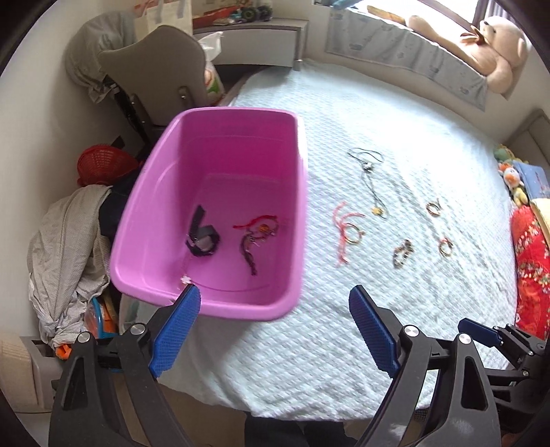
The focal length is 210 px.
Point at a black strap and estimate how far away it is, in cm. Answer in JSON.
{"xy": [200, 237], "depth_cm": 36.9}
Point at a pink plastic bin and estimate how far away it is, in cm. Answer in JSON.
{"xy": [155, 193], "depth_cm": 30.9}
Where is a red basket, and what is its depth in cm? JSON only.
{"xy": [102, 164], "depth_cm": 65.7}
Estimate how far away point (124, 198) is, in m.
0.592
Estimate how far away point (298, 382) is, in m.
0.313
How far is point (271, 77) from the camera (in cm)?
74.5
